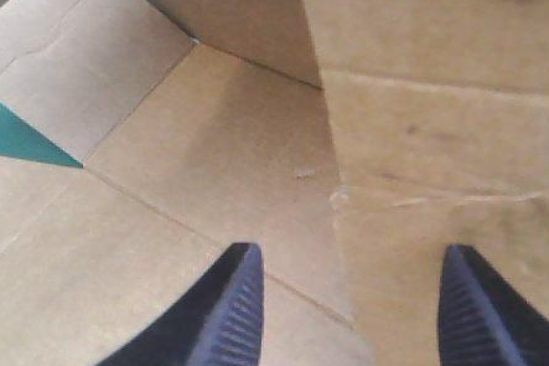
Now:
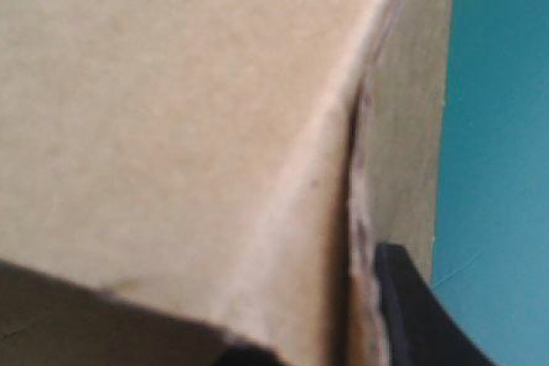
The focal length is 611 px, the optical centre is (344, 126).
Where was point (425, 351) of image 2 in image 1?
on the gripper
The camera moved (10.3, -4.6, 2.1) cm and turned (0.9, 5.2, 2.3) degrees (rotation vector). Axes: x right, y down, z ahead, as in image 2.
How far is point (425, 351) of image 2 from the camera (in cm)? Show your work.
In image 1: it moves with the camera, so can't triangulate
Depth by eye: about 8.1 cm
